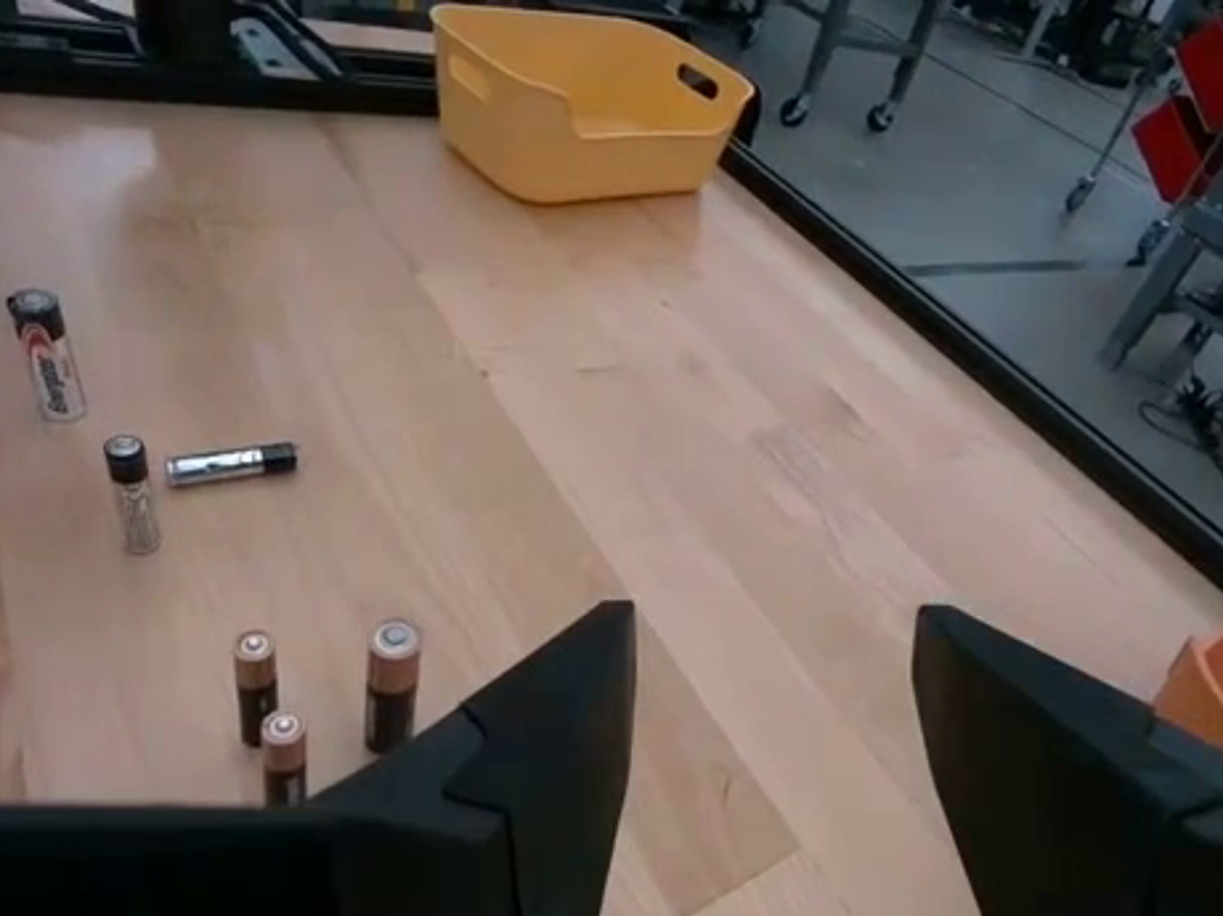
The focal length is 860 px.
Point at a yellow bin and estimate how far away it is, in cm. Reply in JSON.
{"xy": [627, 110], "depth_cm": 67.5}
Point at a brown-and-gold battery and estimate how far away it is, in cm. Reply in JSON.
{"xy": [396, 641], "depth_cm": 22.7}
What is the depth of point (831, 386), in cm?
48.8
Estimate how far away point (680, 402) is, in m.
0.433
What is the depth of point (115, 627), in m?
0.261
